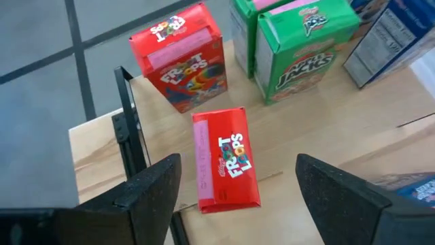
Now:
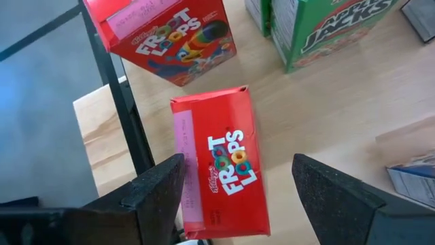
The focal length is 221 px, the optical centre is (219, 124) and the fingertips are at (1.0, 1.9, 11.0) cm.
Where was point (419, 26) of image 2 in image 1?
[354, 77]
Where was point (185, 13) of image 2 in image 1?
[199, 56]
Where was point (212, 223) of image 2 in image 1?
[220, 198]
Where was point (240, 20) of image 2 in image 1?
[230, 65]
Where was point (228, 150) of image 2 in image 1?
[233, 146]
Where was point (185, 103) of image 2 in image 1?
[203, 115]
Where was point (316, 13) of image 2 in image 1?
[284, 61]
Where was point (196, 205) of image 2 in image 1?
[208, 186]
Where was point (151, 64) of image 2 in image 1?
[167, 90]
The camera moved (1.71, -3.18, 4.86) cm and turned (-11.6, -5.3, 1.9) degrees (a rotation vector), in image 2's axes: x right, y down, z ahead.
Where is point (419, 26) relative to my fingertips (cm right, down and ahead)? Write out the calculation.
Same point in image 1: (354, 77)
Lens distortion: small
With the camera's turn undone = (354, 77) rotated by (11.6, 5.3, -1.9) degrees = (393, 17)
Disparity in x = 393 - 419 = -26 px
Pixels from centre = 393 - 219 = 174 px
Depth = (focal length · move right - pixels from centre · move ahead) / disparity = (221 · 1.71 - 174 · 4.86) / (-26) = (377.91 - 845.64) / (-26) = -467.73 / (-26) = 18.0 cm
Right of the camera ≈ 16.5 cm
Down from the camera ≈ -8.1 cm
Offset = (right, down, depth) - fingertips = (16.5, -8.1, 18.0) - (1.0, 1.9, 11.0) = (15.5, -10.0, 7.0) cm
Between the fingers? no
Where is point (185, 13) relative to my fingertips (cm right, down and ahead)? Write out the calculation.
Same point in image 1: (199, 56)
Lens distortion: small
With the camera's turn undone = (199, 56) rotated by (11.6, 5.3, -1.9) degrees = (215, 4)
Disparity in x = 215 - 185 = 30 px
Pixels from centre = 215 - 219 = -4 px
Depth = (focal length · move right - pixels from centre · move ahead) / disparity = (221 · 1.71 - (-4) · 4.86) / 30 = (377.91 - (-19.44)) / 30 = 397.35 / 30 = 13.2 cm
Right of the camera = (x - centre x) · depth / focal length = (185 - 219) · 13.2 / 221 = -2.0 cm
Down from the camera = (y - centre y) · depth / focal length = (13 - 124) · 13.2 / 221 = -6.6 cm
Offset = (right, down, depth) - fingertips = (-2.0, -6.6, 13.2) - (1.0, 1.9, 11.0) = (-3.0, -8.5, 2.2) cm
Between the fingers? no
